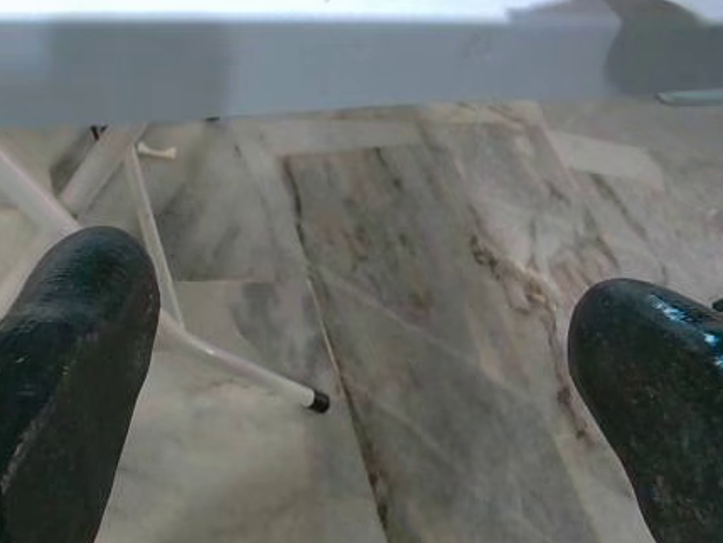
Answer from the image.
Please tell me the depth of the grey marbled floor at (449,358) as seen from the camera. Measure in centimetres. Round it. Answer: ~106 centimetres
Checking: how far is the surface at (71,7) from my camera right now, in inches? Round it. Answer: ~8 inches
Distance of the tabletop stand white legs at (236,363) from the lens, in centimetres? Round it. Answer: ~86 centimetres
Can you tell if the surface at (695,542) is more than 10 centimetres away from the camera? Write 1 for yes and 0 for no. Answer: 0
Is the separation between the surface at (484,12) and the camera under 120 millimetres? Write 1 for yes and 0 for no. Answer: 0
